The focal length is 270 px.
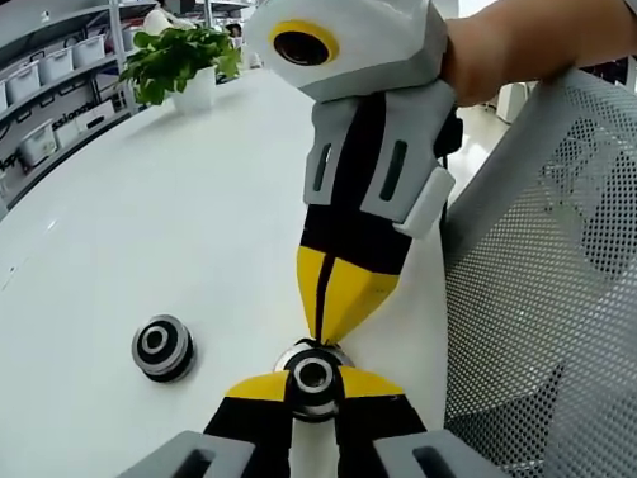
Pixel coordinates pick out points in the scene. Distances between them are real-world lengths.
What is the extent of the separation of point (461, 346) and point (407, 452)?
0.412ft

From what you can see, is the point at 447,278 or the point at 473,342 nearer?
the point at 473,342

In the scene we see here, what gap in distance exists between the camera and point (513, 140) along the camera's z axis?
0.539 feet

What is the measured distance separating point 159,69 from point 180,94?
11.0cm

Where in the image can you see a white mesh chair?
(585, 283)

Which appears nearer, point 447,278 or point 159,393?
point 159,393

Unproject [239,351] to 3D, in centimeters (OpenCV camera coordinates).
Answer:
(-4.9, 6.9, 15.1)

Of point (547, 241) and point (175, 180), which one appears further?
point (175, 180)

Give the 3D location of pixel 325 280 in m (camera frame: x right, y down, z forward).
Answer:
(0.003, 0.020, 0.128)

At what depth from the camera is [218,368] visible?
14.2 cm

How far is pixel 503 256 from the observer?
0.523 ft

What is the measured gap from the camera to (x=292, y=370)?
126 mm

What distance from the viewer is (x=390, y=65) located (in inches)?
3.29

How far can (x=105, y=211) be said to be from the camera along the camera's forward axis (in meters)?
0.297

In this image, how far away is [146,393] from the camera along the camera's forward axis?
0.410ft

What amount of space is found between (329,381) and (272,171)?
0.257 metres

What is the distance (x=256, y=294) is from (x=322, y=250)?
0.078m

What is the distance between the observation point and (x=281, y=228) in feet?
0.774
